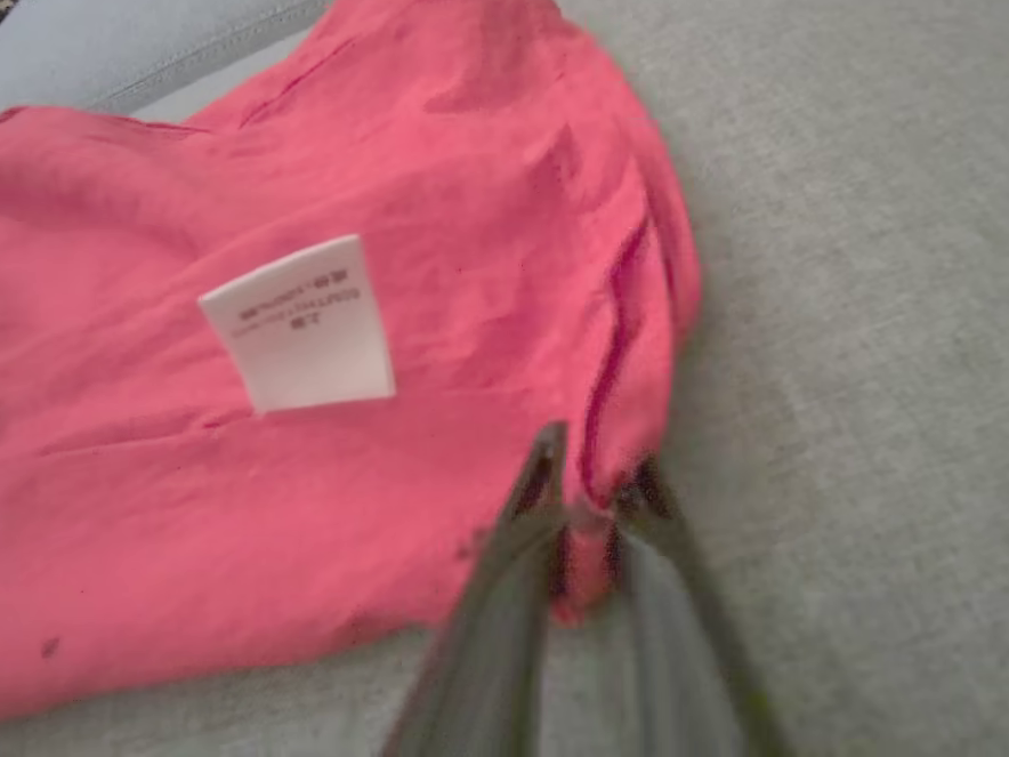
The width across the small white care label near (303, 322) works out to 2.7 cm.
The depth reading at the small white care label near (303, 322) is 9.9 cm.
